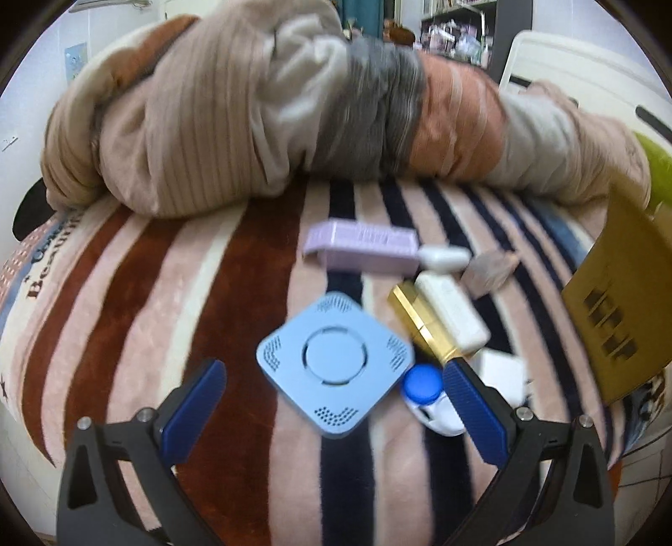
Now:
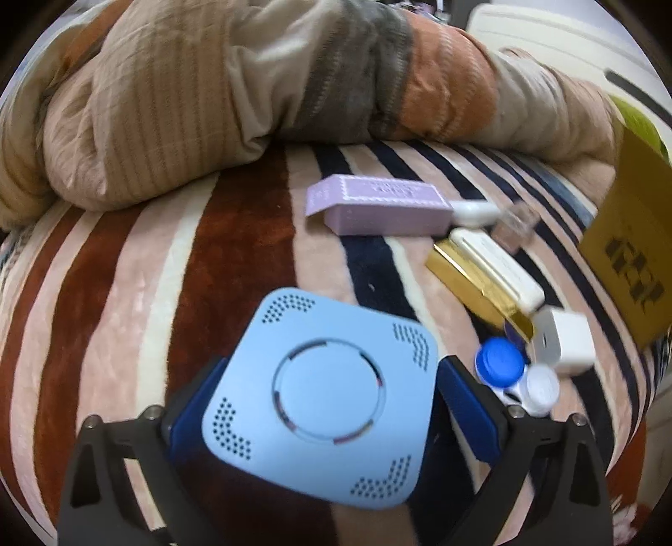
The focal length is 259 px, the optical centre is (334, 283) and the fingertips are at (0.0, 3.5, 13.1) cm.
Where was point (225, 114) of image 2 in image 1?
[251, 161]
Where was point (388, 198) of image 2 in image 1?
[364, 246]
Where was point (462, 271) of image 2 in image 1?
[407, 310]
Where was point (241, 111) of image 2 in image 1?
[263, 159]
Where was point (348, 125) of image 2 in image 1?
[360, 168]
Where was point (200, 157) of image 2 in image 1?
[232, 191]
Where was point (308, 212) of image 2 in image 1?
[305, 248]
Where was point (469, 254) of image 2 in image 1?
[425, 295]
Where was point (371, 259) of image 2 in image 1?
[345, 290]
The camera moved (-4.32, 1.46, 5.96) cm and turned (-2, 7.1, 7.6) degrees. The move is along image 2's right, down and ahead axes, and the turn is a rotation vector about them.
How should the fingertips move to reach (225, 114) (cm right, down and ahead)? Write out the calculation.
In image 1: (251, 161)
Lens distortion: too large to triangulate
Depth by eye ≈ 15.9 cm
Right of the camera ≈ -8.7 cm
Down from the camera ≈ -13.4 cm
From the fingertips = (right, down, depth) - fingertips = (-8.7, -13.4, 15.9) - (0.0, 3.5, 13.1) = (-8.7, -16.9, 2.8) cm
Between the fingers? no
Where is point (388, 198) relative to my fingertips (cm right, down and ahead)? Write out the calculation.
In image 1: (364, 246)
Lens distortion: small
Without the rotation = (364, 246) rotated by (2, -7.1, -7.6) degrees = (326, 235)
Shift in x = 326 - 388 = -62 px
Pixels from centre = 326 - 334 = -8 px
Depth = (focal length × move right - pixels from centre × move ahead) / shift = (259 × (-4.32) - (-8) × 5.96) / (-62) = (-1118.88 - (-47.68)) / (-62) = -1071.2 / (-62) = 17.3 cm
Right of the camera ≈ 3.8 cm
Down from the camera ≈ -6.0 cm
From the fingertips = (right, down, depth) - fingertips = (3.8, -6.0, 17.3) - (0.0, 3.5, 13.1) = (3.8, -9.5, 4.2) cm
Between the fingers? no
